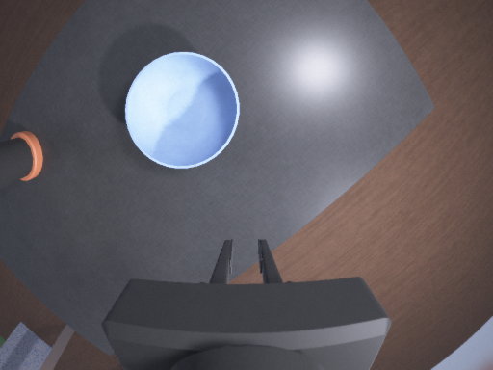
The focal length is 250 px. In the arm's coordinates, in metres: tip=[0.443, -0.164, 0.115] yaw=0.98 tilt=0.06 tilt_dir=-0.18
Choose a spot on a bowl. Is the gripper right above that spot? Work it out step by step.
Bowl: at (182, 110)
Going straight down, the gripper lands at: (241, 167)
Gap right in the image: about -0.081 m
Gap up in the image: about 0.084 m
Image right, in the arm's axes = (cos(yaw), sin(yaw)) = (cos(0.98), sin(0.98)) = (0.557, 0.830)
Image up, in the arm's axes = (-sin(yaw), cos(yaw)) = (-0.830, 0.557)
Move = gap right * image right + gap up * image up = -0.081 * (0.557, 0.830) + 0.084 * (-0.830, 0.557) = (-0.115, -0.020) m
New position = tip + move = (0.443, -0.164) + (-0.115, -0.020) = (0.328, -0.184) m
Length of the move = sqrt((-0.115)^2 + (-0.020)^2) = 0.117 m
Lined up (within 0.02 m)? 0.117 >= 0.02, so no
